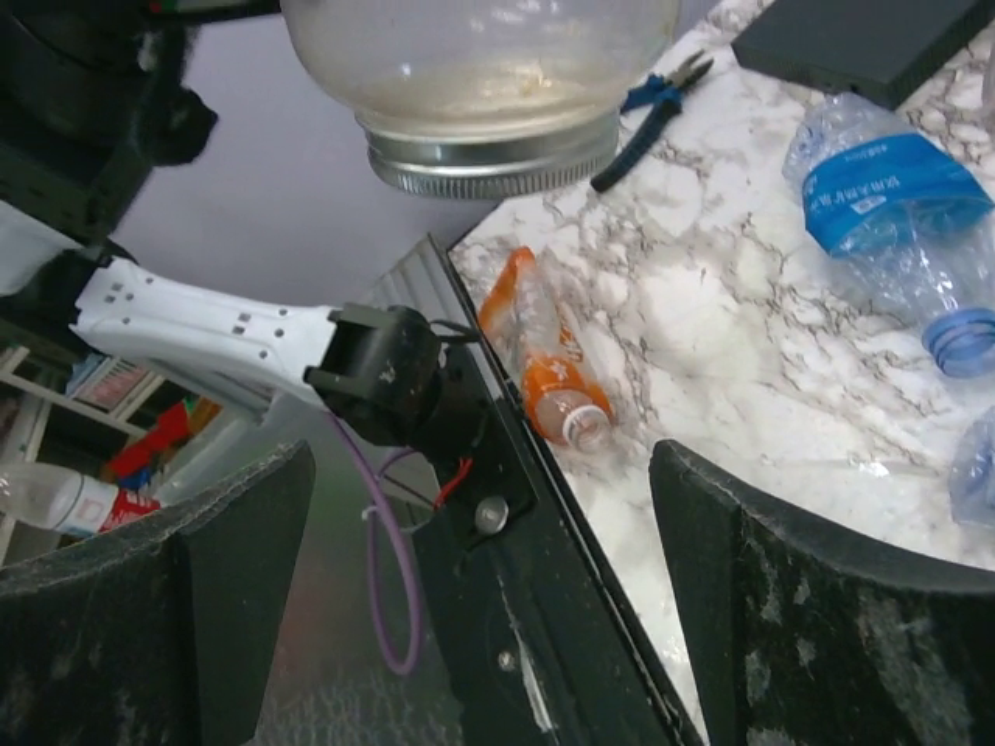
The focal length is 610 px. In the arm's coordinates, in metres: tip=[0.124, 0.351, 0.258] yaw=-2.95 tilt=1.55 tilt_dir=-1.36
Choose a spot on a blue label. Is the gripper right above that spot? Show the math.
Blue label: at (868, 182)
Where the gripper would land: (773, 661)
Error right in the image ≈ 0.135 m
Error up in the image ≈ 0.233 m
Image right, in the arm's axes = (cos(yaw), sin(yaw)) = (cos(-2.95), sin(-2.95)) = (-0.982, -0.190)
Image up, in the arm's axes = (-sin(yaw), cos(yaw)) = (0.190, -0.982)
Move = error right × image right + error up × image up = 0.135 × (-0.982, -0.190) + 0.233 × (0.190, -0.982) = (-0.088, -0.254) m
Target = tip + move = (0.124, 0.351) + (-0.088, -0.254) = (0.036, 0.097) m
Distance to move = √((-0.088)² + (-0.254)²) = 0.269 m
Lined up (within 0.02 m)? 0.269 ≥ 0.02, so no
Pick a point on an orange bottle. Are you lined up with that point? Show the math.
Orange bottle: at (523, 322)
Where the gripper would land: (773, 661)
Error right in the image ≈ -0.097 m
Error up in the image ≈ 0.234 m
Image right, in the arm's axes = (cos(yaw), sin(yaw)) = (cos(-2.95), sin(-2.95)) = (-0.982, -0.190)
Image up, in the arm's axes = (-sin(yaw), cos(yaw)) = (0.190, -0.982)
Move = error right × image right + error up × image up = -0.097 × (-0.982, -0.190) + 0.234 × (0.190, -0.982) = (0.140, -0.211) m
Target = tip + move = (0.124, 0.351) + (0.140, -0.211) = (0.264, 0.140) m
Distance to move = √(0.140² + (-0.211)²) = 0.253 m
Lined up (within 0.02 m)? 0.253 ≥ 0.02, so no
